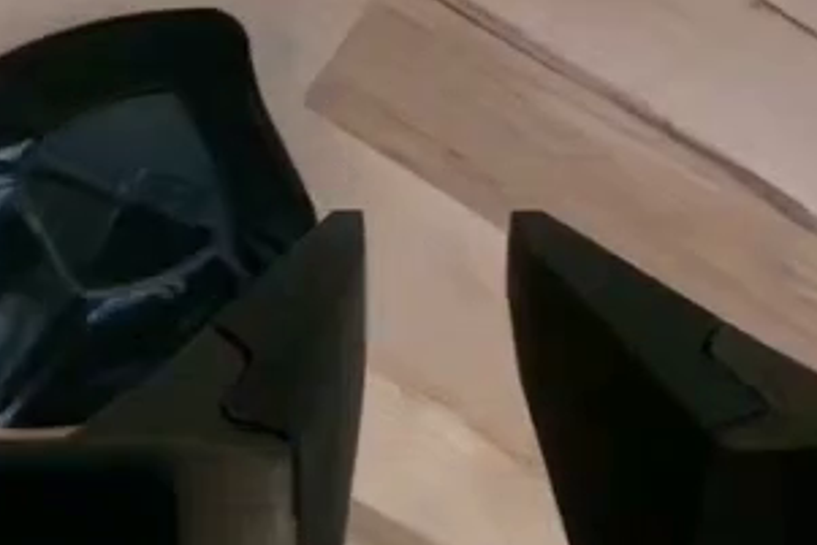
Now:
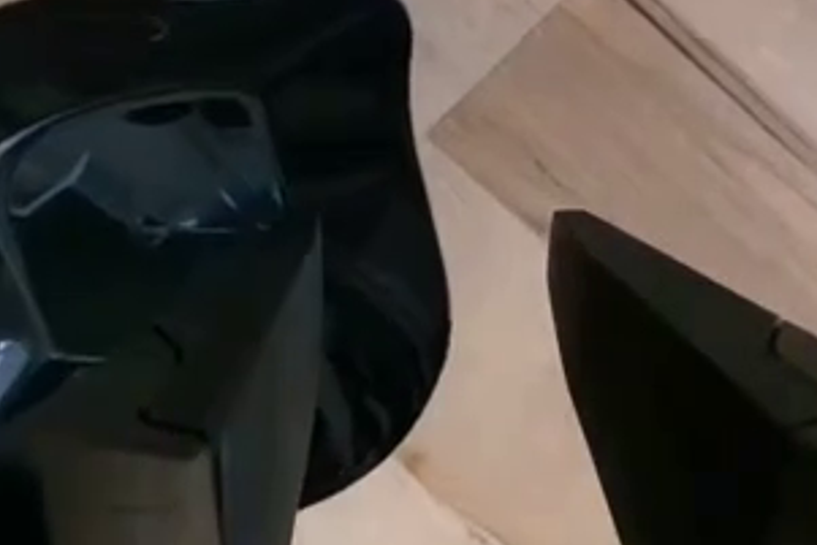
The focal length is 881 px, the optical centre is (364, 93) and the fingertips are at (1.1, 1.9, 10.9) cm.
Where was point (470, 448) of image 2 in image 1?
[396, 326]
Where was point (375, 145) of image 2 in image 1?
[246, 118]
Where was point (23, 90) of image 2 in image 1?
[18, 110]
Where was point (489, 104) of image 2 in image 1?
[342, 75]
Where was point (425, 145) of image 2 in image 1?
[301, 112]
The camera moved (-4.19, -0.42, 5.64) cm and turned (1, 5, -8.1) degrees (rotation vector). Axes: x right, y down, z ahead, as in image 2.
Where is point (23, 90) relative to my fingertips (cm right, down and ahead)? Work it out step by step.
Match in image 1: (18, 110)
Lens distortion: small
Without the rotation = (18, 110) rotated by (-1, -5, 8.1) degrees = (-74, 70)
Disparity in x = -74 - 23 = -97 px
Pixels from centre = -74 - 364 = -438 px
Depth = (focal length * move right - pixels from centre * move ahead) / disparity = (881 * (-4.19) - (-438) * 5.64) / (-97) = (-3691.39 - (-2470.32)) / (-97) = -1221.07 / (-97) = 12.6 cm
Right of the camera = (x - centre x) * depth / focal length = (23 - 364) * 12.6 / 881 = -4.9 cm
Down from the camera = (y - centre y) * depth / focal length = (90 - 93) * 12.6 / 881 = 0.0 cm
From the fingertips = (right, down, depth) - fingertips = (-4.9, 0.0, 12.6) - (1.1, 1.9, 10.9) = (-6.0, -1.9, 1.7) cm
Is that point where the fingertips would close? no
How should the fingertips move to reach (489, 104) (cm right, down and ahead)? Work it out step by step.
Match in image 1: (342, 75)
Lens distortion: small
Without the rotation = (342, 75) rotated by (-1, -5, 8.1) degrees = (267, 82)
Disparity in x = 267 - 489 = -222 px
Pixels from centre = 267 - 364 = -97 px
Depth = (focal length * move right - pixels from centre * move ahead) / disparity = (881 * (-4.19) - (-97) * 5.64) / (-222) = (-3691.39 - (-547.08)) / (-222) = -3144.31 / (-222) = 14.2 cm
Right of the camera = (x - centre x) * depth / focal length = (489 - 364) * 14.2 / 881 = 2.0 cm
Down from the camera = (y - centre y) * depth / focal length = (104 - 93) * 14.2 / 881 = 0.2 cm
From the fingertips = (right, down, depth) - fingertips = (2.0, 0.2, 14.2) - (1.1, 1.9, 10.9) = (0.9, -1.7, 3.3) cm
Is that point where the fingertips would close? no
